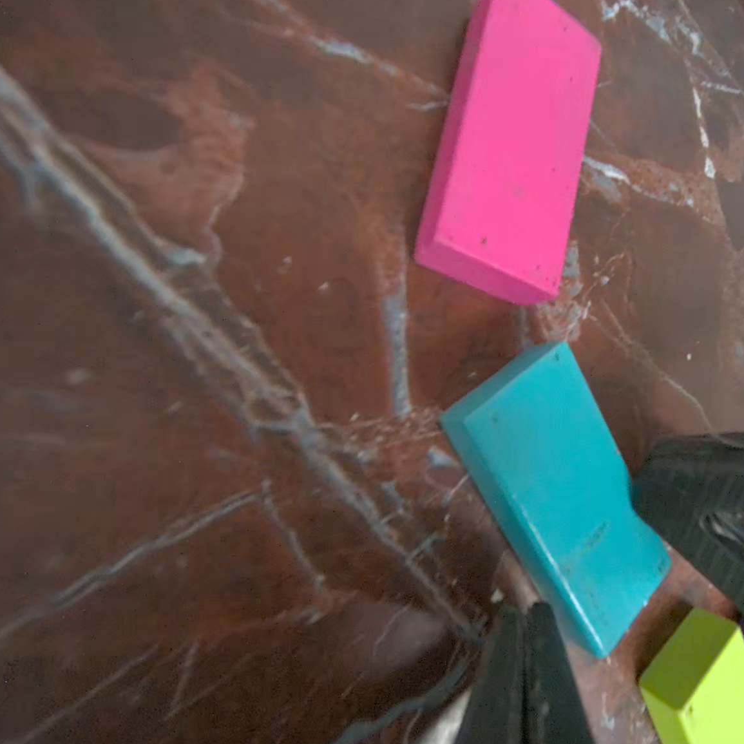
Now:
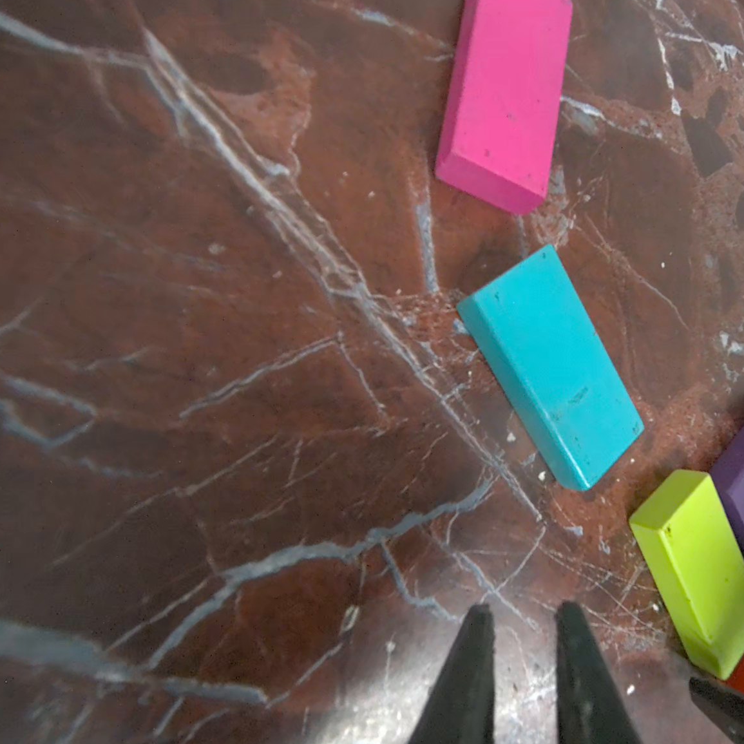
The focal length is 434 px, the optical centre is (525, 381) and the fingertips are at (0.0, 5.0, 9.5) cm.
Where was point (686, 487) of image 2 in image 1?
[712, 646]
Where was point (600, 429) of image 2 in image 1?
[619, 577]
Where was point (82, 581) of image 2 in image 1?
out of view
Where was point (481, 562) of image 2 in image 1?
out of view
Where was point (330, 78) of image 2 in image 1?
[274, 129]
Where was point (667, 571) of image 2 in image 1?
out of view
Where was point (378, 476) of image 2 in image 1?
[310, 678]
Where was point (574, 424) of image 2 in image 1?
[589, 575]
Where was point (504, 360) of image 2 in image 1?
[502, 500]
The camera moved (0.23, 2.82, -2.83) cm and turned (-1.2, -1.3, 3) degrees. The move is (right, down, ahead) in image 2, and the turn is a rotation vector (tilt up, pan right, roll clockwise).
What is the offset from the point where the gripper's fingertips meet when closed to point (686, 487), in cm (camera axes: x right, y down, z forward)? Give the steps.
In image 1: (712, 646)
Lens distortion: small
Corrected for the turn = (712, 646) rotated by (1.2, 1.3, -3) degrees = (735, 626)
Parallax in y = 626 - 487 = 139 px
Pixels from centre = 626 - 381 = 245 px
Depth = (focal length * move down - pixels from centre * move ahead) / parallax = (434 * 2.82 - 245 * (-2.83)) / 139 = (1223.88 - (-693.35)) / 139 = 1917.23 / 139 = 13.8 cm
Right of the camera = (x - centre x) * depth / focal length = (686 - 525) * 13.8 / 434 = 5.1 cm
Down from the camera = (y - centre y) * depth / focal length = (487 - 381) * 13.8 / 434 = 3.4 cm
From the fingertips = (right, down, depth) - fingertips = (5.1, 3.4, 13.8) - (0.0, 5.0, 9.5) = (5.1, -1.6, 4.3) cm
Would closing now pinch that exact spot? no
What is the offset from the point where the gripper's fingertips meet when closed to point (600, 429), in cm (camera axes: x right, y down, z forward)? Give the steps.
In image 1: (619, 577)
Lens distortion: small
Corrected for the turn = (619, 577) rotated by (1.2, 1.3, -3) degrees = (638, 562)
Parallax in y = 562 - 429 = 133 px
Pixels from centre = 562 - 381 = 181 px
Depth = (focal length * move down - pixels from centre * move ahead) / parallax = (434 * 2.82 - 181 * (-2.83)) / 133 = (1223.88 - (-512.23)) / 133 = 1736.11 / 133 = 13.1 cm
Right of the camera = (x - centre x) * depth / focal length = (600 - 525) * 13.1 / 434 = 2.3 cm
Down from the camera = (y - centre y) * depth / focal length = (429 - 381) * 13.1 / 434 = 1.4 cm
From the fingertips = (right, down, depth) - fingertips = (2.3, 1.4, 13.1) - (0.0, 5.0, 9.5) = (2.3, -3.6, 3.6) cm
Would closing now pinch that exact spot? no
